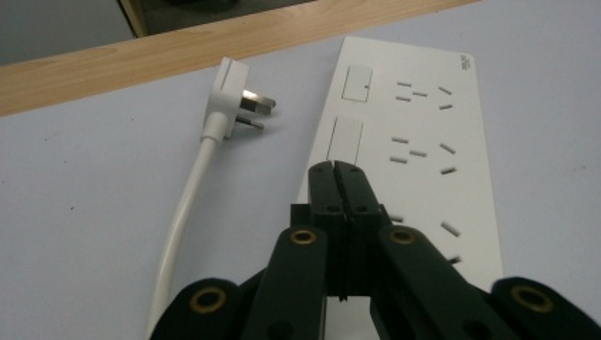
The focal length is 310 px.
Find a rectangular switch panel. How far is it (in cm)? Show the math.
Position in the image: (343, 138)
Endpoints: (332, 137), (358, 142)
Apparent size = sqrt((358 - 332)^2 + (142 - 137)^2) = 26 px
Actual size: about 1.3 cm
Distance from the camera = focal length * actual size / apparent size = 310 * 1.3 / 26 = 15.5 cm
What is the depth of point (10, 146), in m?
0.180
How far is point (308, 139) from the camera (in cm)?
18.7
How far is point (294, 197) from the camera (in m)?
0.163
